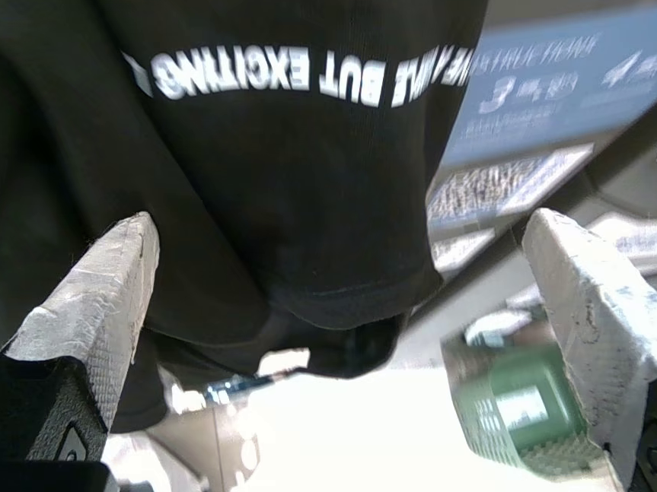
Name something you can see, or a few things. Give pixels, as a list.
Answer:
- green laundry basket [518, 414]

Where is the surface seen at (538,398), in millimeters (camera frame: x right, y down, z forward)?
(568, 416, 1368)

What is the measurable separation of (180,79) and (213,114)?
0.045ft

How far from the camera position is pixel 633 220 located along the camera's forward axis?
0.447m

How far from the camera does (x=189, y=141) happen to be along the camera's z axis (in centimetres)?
14.4

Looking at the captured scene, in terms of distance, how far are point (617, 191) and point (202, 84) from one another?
0.408 metres

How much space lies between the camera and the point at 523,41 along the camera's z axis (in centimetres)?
17.7

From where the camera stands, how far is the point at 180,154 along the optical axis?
0.486ft

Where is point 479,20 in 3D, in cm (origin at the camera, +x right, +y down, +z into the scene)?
(4.7, -7.0, 15.5)

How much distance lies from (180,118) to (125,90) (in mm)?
17

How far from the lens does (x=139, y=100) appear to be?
5.15 inches

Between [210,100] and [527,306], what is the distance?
2.110ft

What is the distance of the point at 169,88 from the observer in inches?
5.06

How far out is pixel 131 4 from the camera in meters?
0.113

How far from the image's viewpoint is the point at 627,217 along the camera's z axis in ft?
1.462
